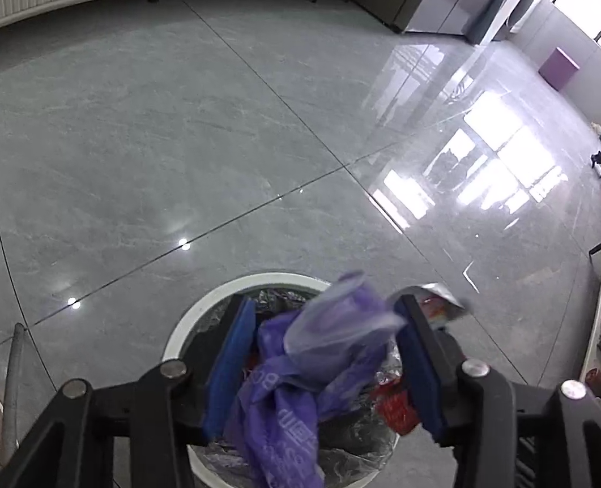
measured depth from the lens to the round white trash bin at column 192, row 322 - 313 mm
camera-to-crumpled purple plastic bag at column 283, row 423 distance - 82 mm
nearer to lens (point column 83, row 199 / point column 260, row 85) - point column 83, row 199
